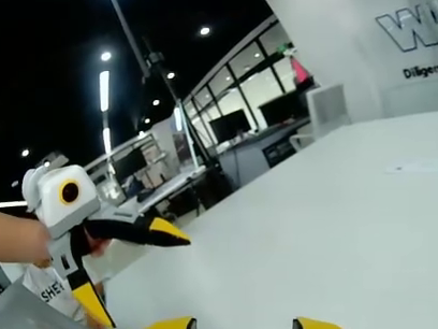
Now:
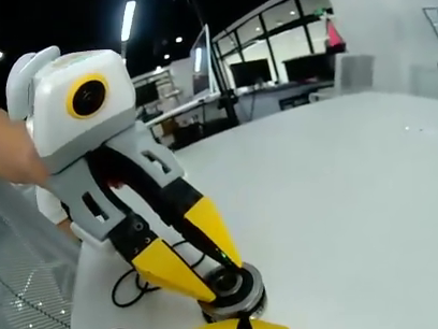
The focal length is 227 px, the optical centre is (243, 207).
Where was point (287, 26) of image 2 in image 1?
[254, 69]
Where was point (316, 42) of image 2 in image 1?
[285, 80]
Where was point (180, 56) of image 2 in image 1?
[160, 118]
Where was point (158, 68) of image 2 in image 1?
[141, 133]
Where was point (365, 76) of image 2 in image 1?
[339, 107]
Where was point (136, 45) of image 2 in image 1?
[117, 113]
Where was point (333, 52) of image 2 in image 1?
[303, 88]
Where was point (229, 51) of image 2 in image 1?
[205, 104]
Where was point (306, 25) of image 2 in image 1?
[272, 65]
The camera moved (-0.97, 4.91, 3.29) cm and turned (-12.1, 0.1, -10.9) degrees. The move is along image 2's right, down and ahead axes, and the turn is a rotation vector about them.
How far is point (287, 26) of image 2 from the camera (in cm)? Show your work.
Same point in image 1: (254, 69)
Lens distortion: too large to triangulate
Estimated depth: about 266.7 cm
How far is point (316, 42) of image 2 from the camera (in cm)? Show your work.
Same point in image 1: (285, 80)
Lens distortion: too large to triangulate
Estimated depth: about 249.2 cm
